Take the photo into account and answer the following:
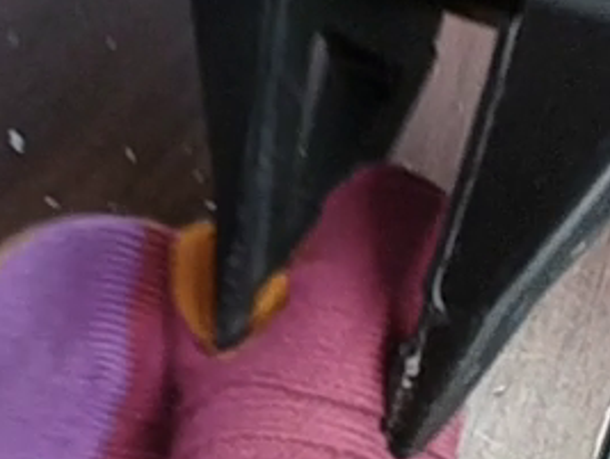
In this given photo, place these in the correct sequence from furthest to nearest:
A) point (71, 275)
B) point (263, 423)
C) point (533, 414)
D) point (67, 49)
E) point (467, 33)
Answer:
point (467, 33) → point (67, 49) → point (533, 414) → point (71, 275) → point (263, 423)

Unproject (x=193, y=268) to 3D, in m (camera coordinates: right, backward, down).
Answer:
(-0.020, -0.137, 0.007)

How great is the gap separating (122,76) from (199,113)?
0.075 feet

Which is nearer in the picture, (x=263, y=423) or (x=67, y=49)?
(x=263, y=423)

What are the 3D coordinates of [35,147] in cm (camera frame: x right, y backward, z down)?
(-6.4, -17.5, -1.9)

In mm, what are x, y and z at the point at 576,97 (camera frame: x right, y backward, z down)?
(31, -83, -14)

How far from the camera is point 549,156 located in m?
0.087

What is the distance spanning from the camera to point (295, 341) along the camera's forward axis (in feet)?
0.384

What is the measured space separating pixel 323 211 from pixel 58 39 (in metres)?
0.100

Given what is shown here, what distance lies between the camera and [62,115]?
0.181 m

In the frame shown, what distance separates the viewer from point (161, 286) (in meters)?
0.138

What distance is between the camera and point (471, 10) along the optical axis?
138 mm

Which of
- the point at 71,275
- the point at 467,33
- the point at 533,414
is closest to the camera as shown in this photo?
the point at 71,275

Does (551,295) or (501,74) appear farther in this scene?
(551,295)

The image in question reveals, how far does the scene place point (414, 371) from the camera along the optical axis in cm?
10.8

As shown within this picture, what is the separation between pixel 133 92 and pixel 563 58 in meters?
0.131

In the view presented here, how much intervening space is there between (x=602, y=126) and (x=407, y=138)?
0.390 feet

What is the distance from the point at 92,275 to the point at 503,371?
96mm

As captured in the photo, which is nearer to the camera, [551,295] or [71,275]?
[71,275]

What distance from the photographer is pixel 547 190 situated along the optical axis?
89mm

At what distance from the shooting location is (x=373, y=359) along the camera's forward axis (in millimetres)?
116

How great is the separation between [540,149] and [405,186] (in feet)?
0.181

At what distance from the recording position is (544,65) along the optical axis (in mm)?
83
